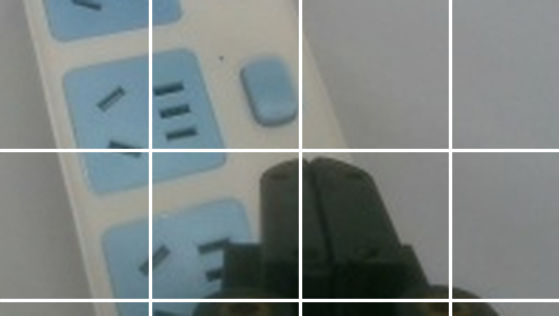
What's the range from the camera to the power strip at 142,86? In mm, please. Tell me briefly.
Estimated at 151 millimetres.
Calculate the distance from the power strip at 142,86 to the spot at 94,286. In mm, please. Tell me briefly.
About 50 millimetres, straight-line.
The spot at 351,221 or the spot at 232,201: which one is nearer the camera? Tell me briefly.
The spot at 351,221, by the look of it.
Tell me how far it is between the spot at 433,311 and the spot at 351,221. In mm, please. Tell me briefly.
Close to 20 millimetres.
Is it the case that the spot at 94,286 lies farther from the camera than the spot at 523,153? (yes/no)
No.
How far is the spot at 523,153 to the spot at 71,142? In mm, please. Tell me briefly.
Approximately 140 millimetres.
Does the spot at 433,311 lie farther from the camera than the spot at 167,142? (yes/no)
No.
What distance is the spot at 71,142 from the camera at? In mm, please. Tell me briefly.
I'd say 144 millimetres.
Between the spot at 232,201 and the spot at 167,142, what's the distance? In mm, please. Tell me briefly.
roughly 21 millimetres
